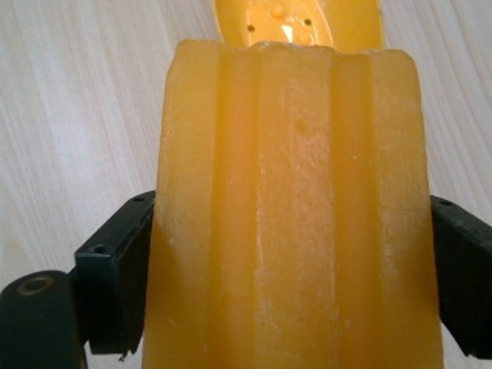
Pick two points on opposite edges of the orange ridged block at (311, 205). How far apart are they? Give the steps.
Actual size: about 6.3 cm
Edge pixels: (156, 205), (428, 205)
Apparent size = 428 - 156 = 272 px
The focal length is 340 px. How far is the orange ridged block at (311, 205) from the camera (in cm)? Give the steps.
Depth = focal length * actual size / apparent size = 340 * 6.3 / 272 = 7.9 cm
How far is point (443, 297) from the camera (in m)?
0.079
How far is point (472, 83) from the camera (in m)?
0.211
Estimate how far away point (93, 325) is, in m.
0.067
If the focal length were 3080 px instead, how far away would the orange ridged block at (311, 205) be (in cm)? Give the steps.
Depth = focal length * actual size / apparent size = 3080 * 6.3 / 272 = 71.3 cm
